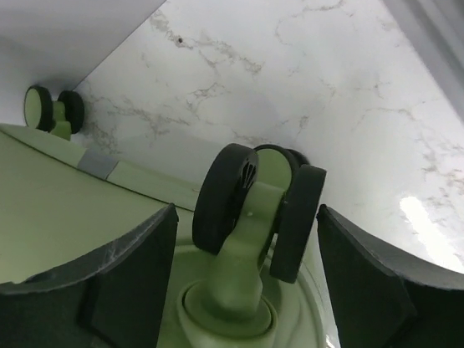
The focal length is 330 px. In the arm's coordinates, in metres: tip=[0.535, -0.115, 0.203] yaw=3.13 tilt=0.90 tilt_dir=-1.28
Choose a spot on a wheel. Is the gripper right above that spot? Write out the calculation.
Wheel: at (235, 192)
Going straight down, the gripper lands at: (246, 214)
Gap right in the picture: about -0.002 m
Gap up in the picture: about 0.011 m
Picture right, in the arm's axes = (cos(yaw), sin(yaw)) = (cos(3.13), sin(3.13)) = (-1.000, 0.012)
Picture up, in the arm's axes = (-sin(yaw), cos(yaw)) = (-0.012, -1.000)
Move = gap right * picture right + gap up * picture up = -0.002 * (-1.000, 0.012) + 0.011 * (-0.012, -1.000) = (0.002, -0.011) m
Target = tip + move = (0.535, -0.115) + (0.002, -0.011) = (0.537, -0.126) m
Length of the move = sqrt(0.002^2 + (-0.011)^2) = 0.011 m
Lined up (within 0.02 m)? 0.011 < 0.02, so yes
